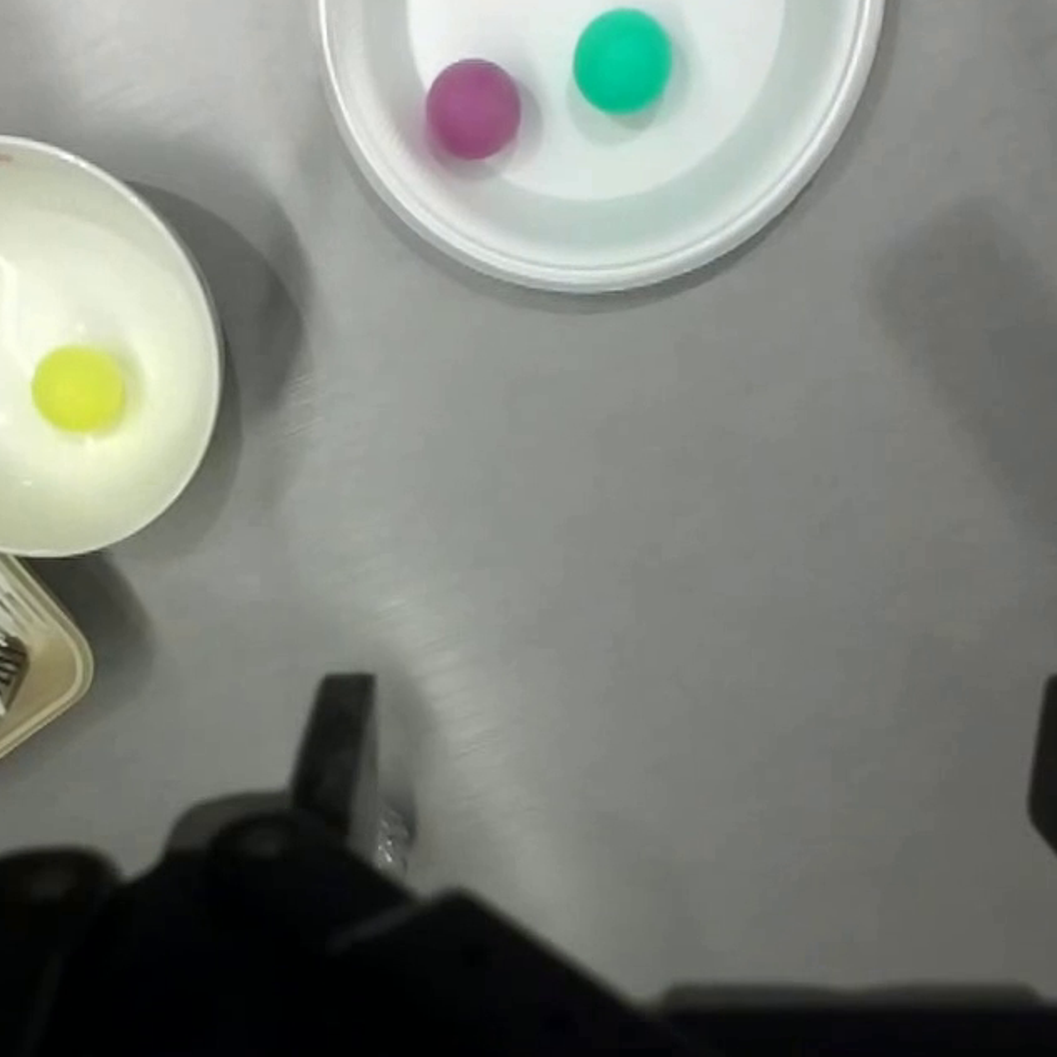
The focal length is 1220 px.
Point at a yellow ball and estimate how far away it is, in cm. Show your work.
Location: (79, 389)
Edge pixels: (31, 385), (128, 395)
Apparent size = sqrt((128 - 31)^2 + (395 - 385)^2) = 98 px
Real size: about 4.2 cm
Depth = focal length * real size / apparent size = 1220 * 4.2 / 98 = 52.3 cm
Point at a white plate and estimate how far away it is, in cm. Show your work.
Location: (674, 215)
Edge pixels: (339, 125), (846, 125)
Apparent size = 846 - 339 = 507 px
Real size: about 20.6 cm
Depth = focal length * real size / apparent size = 1220 * 20.6 / 507 = 49.6 cm
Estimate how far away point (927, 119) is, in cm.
50.4
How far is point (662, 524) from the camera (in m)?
0.579
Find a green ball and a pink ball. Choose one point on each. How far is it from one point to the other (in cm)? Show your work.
Green ball: at (621, 62), depth: about 48.1 cm
Pink ball: at (474, 110), depth: about 49.7 cm
Difference in the image plane: about 5.9 cm
Depth difference = 49.7 - 48.1 = 1.6 cm
Straight-line distance = sqrt(difference in the image plane^2 + depth difference^2) = sqrt(5.9^2 + 1.6^2) = 6.1 cm
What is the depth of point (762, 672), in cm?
59.9
